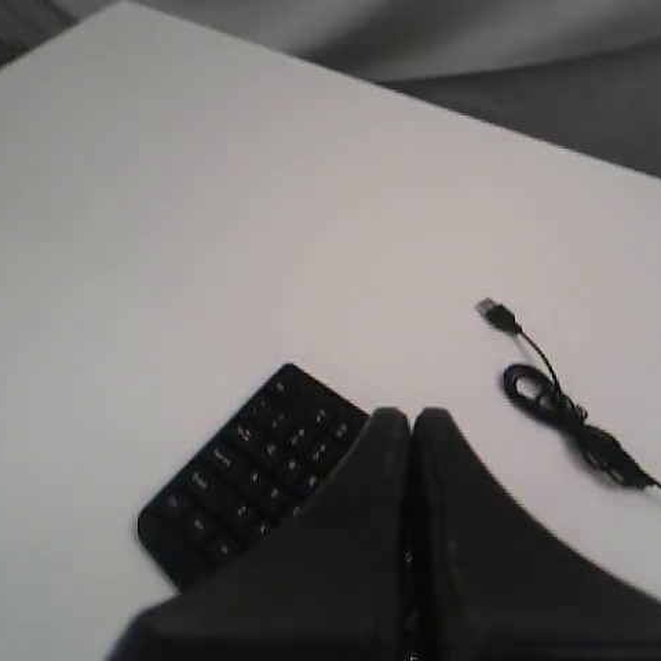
I need the approach-axis distance from the fingertips to the keyboard at (280,448). Tell me briefly.
Answer:
278 mm or so.
Lateral offset, tool tip to the keyboard at (280,448)? Tell me briefly.
Answer:
77 mm to the left to line up with the keyboard at (280,448).
